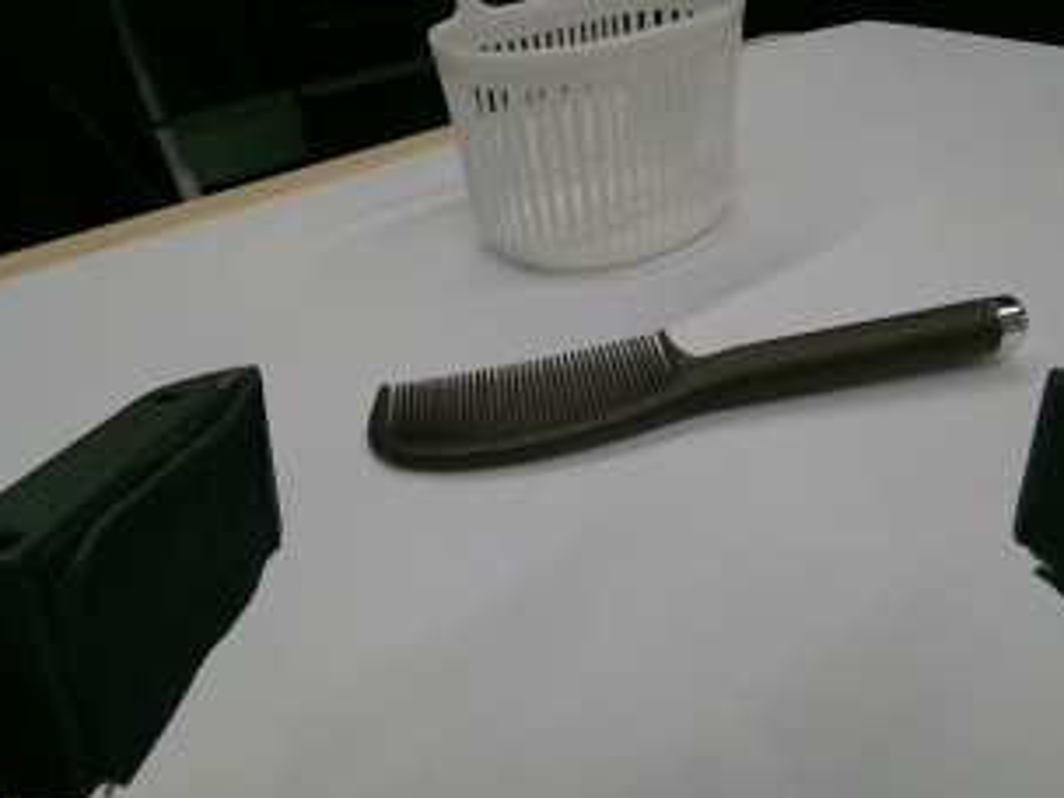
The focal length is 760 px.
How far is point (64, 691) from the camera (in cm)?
6.0
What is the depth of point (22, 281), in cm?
36.8
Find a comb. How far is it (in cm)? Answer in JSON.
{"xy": [530, 411], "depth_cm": 24.6}
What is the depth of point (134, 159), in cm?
158.6
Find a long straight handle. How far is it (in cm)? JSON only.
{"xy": [901, 344], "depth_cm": 24.6}
